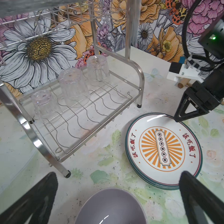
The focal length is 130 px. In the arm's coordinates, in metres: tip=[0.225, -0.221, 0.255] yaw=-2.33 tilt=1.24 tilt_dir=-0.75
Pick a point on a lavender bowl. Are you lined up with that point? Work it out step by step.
Lavender bowl: at (111, 207)
Spot straight below the gripper: (118, 216)
Error right in the picture ≈ -0.014 m
Error up in the picture ≈ 0.012 m
Picture right, in the arm's axes = (cos(yaw), sin(yaw)) = (cos(-2.33), sin(-2.33)) = (-0.688, -0.725)
Picture up, in the arm's axes = (-sin(yaw), cos(yaw)) = (0.725, -0.688)
Move = error right × picture right + error up × picture up = -0.014 × (-0.688, -0.725) + 0.012 × (0.725, -0.688) = (0.018, 0.002) m
Goal = tip + move = (0.225, -0.221) + (0.018, 0.002) = (0.243, -0.219) m
Distance to move = √(0.018² + 0.002²) = 0.018 m
Lined up (within 0.02 m)? 0.018 < 0.02, so yes
